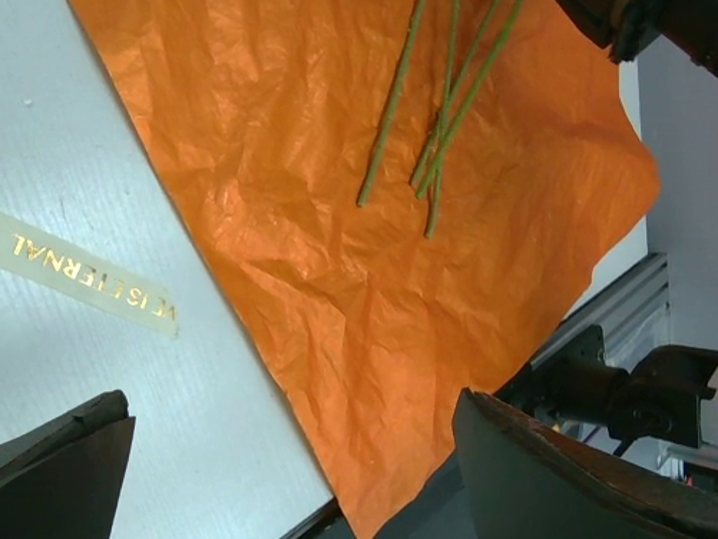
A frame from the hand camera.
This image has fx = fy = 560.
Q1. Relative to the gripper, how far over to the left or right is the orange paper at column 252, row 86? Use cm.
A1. 2.6 cm to the left or so.

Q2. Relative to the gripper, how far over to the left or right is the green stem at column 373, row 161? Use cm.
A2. 5.5 cm to the right or so.

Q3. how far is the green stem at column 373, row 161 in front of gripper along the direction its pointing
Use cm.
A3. 27.4 cm more.

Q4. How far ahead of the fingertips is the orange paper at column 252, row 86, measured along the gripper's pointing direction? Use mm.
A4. 247 mm.

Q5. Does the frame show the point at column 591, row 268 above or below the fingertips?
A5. In the frame, the point at column 591, row 268 is above the fingertips.

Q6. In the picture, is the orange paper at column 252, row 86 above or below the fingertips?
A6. In the picture, the orange paper at column 252, row 86 is above the fingertips.

